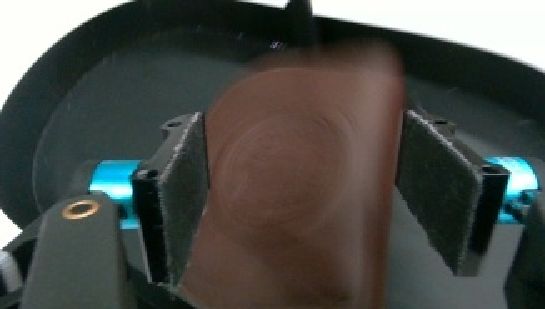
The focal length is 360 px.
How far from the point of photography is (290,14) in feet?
0.551

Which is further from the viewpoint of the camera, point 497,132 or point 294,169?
point 497,132

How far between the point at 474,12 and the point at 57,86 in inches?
10.07

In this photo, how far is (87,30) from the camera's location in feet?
0.747

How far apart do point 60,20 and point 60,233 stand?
28.7 cm

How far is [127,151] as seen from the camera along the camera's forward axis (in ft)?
0.657

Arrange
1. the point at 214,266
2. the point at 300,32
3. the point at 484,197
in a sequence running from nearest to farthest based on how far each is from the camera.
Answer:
the point at 484,197 → the point at 214,266 → the point at 300,32

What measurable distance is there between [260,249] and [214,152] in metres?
0.048

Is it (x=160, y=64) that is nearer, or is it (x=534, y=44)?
(x=534, y=44)

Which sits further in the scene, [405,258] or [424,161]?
[405,258]

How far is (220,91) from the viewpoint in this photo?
20.6 centimetres

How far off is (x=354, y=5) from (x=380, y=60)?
7.4 centimetres

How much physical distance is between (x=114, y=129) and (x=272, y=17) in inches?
4.35

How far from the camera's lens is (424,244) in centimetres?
14.0

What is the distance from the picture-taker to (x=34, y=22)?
11.69 inches

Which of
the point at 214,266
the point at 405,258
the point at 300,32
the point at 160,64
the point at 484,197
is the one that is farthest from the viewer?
the point at 160,64

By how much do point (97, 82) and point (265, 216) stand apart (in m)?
0.175

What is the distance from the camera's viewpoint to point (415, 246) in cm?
14.1

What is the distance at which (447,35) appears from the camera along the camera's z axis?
200mm

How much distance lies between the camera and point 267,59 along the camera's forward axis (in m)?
0.204

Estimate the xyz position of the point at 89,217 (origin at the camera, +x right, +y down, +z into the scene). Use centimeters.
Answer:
(-3.4, 1.2, 6.7)

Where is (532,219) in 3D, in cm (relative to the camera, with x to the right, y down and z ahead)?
(5.1, 1.3, 7.0)

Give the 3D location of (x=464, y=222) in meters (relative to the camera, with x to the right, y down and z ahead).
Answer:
(0.042, 0.015, 0.079)
